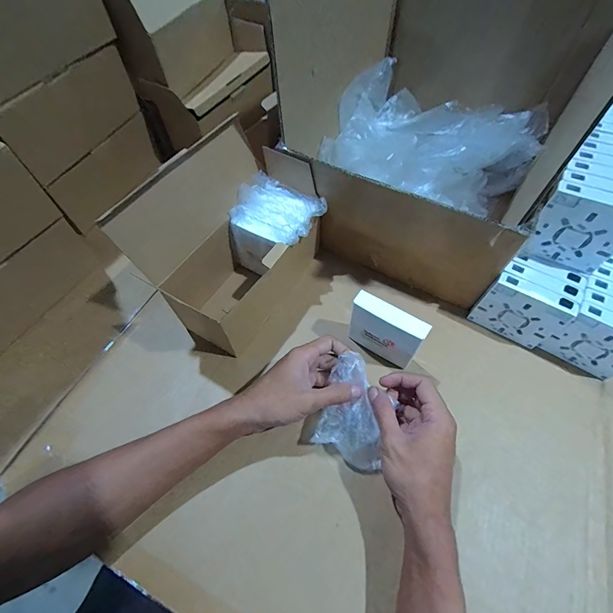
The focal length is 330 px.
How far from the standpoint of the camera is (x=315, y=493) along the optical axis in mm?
345

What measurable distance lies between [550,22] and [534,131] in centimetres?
13.6

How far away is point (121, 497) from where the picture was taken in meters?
0.297

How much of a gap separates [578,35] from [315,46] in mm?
338

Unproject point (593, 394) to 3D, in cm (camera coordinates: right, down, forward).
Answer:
(34.4, 10.5, 39.2)

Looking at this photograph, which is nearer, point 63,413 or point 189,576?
point 189,576

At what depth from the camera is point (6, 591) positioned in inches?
10.52

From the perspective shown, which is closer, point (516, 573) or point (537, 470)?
point (516, 573)

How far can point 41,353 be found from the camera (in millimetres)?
432

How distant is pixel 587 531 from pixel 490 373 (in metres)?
0.172

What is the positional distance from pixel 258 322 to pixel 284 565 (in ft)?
0.870

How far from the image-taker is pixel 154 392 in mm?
400

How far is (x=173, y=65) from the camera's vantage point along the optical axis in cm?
50.9

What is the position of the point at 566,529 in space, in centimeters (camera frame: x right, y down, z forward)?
(26.3, 22.6, 33.1)

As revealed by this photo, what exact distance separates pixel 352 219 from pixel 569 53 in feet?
1.157

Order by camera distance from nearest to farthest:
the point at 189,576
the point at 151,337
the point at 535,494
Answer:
the point at 189,576, the point at 535,494, the point at 151,337

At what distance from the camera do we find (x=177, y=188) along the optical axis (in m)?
0.363

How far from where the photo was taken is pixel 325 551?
1.045 feet

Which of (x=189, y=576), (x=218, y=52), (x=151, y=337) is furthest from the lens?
(x=218, y=52)

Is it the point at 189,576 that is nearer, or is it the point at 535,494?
the point at 189,576

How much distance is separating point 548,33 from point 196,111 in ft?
1.631

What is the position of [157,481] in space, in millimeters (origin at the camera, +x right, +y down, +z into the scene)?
(-141, 165, 309)

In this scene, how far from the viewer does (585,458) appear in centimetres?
36.2
